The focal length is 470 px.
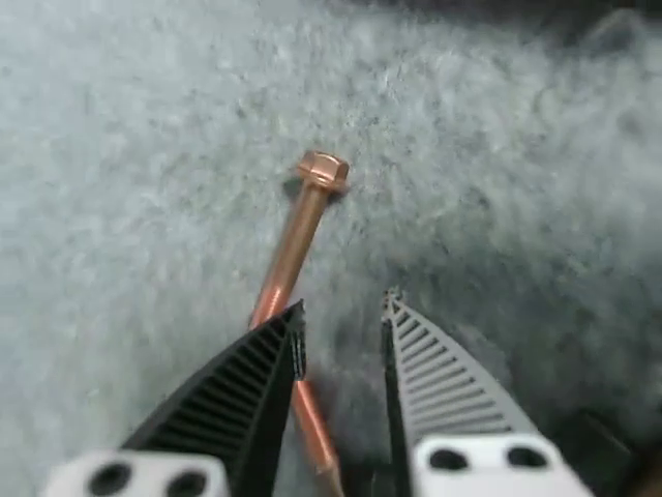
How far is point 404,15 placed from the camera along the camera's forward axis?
15.7 cm

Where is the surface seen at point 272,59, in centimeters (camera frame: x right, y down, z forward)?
(-2.1, -7.1, 17.5)

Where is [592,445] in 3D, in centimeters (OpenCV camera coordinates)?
(7.1, 5.2, 12.6)

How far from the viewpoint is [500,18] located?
0.14 metres

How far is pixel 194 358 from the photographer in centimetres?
17.9

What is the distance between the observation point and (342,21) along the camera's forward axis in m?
0.17

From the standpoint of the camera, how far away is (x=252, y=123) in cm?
17.6

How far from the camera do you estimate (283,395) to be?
10.8 cm

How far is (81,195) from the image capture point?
0.21 metres

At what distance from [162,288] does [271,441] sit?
0.11m

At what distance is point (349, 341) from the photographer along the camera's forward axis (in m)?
0.16

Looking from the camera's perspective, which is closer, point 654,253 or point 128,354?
point 654,253

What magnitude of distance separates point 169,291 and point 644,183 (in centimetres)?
16.4

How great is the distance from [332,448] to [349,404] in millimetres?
16

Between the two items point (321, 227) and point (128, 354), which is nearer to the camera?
point (321, 227)

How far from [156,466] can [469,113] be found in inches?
5.02

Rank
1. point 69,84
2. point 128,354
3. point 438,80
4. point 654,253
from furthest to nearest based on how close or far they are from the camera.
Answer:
point 69,84 > point 128,354 > point 438,80 > point 654,253

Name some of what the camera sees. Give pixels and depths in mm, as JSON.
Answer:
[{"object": "copper bolt", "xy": [300, 232], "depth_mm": 163}]
